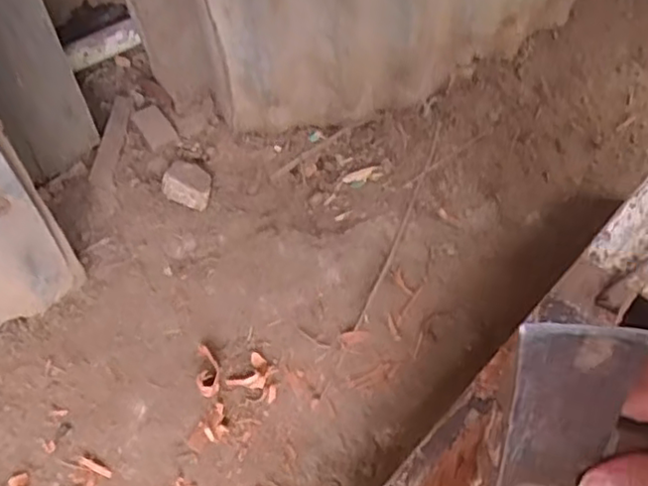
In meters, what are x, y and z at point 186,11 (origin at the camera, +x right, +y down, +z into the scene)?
(-0.138, -0.232, 0.677)

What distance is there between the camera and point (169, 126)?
742 millimetres

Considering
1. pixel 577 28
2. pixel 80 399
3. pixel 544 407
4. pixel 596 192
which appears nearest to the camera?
pixel 544 407

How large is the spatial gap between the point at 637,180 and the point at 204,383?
1.564ft

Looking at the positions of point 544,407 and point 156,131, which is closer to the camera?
point 544,407

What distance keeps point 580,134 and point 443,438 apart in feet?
1.34

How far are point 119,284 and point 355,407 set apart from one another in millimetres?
252

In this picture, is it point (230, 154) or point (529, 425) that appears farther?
point (230, 154)

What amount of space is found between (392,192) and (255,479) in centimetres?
31.9

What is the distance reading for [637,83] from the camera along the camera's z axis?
772 mm

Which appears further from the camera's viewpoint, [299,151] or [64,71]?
[299,151]

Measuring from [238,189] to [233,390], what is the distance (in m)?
0.23

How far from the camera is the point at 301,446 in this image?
54.9 centimetres

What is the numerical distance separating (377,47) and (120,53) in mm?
296

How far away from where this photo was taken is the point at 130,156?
71.7 cm

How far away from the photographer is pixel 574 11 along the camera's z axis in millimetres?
822

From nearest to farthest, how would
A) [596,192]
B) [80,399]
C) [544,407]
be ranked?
[544,407] → [80,399] → [596,192]

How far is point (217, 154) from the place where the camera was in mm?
739

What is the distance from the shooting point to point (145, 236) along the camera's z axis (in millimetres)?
665

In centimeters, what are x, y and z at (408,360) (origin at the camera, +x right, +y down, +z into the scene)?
(7.3, 10.2, 58.4)

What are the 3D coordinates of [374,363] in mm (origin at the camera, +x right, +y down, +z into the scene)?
(44, 104, 584)

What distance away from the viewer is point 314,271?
24.98 inches

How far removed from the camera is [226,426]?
55.6cm
